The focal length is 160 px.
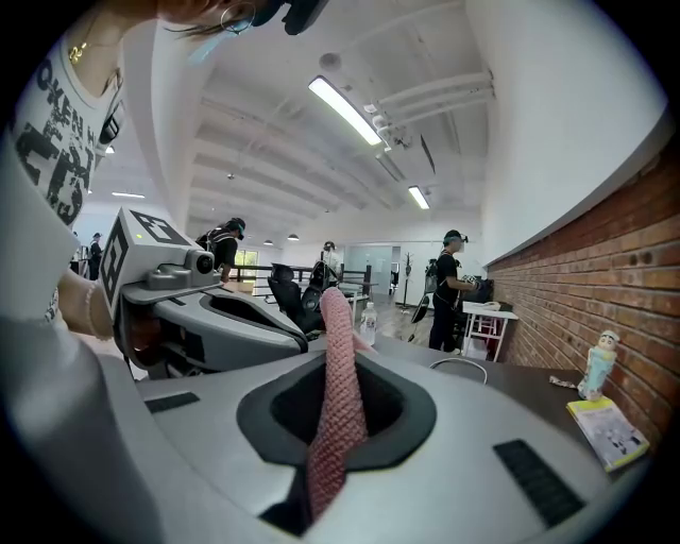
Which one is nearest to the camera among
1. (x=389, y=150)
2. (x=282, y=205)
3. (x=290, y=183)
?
(x=389, y=150)

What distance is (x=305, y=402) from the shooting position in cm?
6.5

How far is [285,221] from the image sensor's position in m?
5.728

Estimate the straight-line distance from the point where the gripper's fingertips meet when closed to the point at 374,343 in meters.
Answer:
0.713

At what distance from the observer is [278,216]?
18.356 ft

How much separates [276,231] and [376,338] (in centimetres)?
579.7

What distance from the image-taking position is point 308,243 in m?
5.861

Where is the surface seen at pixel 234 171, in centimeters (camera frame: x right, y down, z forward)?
(-273.7, -250.1, 323.6)

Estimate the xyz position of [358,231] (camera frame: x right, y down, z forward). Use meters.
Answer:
(0.629, -1.459, 5.900)

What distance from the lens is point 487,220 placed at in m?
2.662

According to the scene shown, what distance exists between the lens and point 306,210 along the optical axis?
5694mm

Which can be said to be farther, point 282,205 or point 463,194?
point 282,205

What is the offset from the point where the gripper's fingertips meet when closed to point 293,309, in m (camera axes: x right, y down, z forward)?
(-0.498, 0.367, 1.505)

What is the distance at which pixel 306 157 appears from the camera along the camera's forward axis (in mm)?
3224

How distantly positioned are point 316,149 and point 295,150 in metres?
0.484

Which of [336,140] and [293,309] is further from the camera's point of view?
[336,140]

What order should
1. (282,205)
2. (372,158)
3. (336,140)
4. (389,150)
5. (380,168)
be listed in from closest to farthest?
(389,150), (336,140), (372,158), (380,168), (282,205)

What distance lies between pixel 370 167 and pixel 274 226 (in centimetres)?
394.9

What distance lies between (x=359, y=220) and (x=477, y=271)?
4.321 metres

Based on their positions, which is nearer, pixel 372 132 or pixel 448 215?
pixel 372 132

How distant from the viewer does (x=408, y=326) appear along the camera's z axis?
3460 millimetres

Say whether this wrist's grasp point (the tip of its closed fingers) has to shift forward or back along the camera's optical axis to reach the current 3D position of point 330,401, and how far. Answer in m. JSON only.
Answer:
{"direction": "back", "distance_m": 0.036}

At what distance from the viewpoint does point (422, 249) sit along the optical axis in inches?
199.39

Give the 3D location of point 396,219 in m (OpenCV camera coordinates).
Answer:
(2.000, -1.836, 5.507)

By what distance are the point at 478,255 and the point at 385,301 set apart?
3.402 metres

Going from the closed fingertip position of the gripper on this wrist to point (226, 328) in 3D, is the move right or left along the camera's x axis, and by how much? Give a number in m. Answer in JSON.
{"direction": "left", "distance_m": 0.046}

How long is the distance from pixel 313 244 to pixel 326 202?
162.6 centimetres
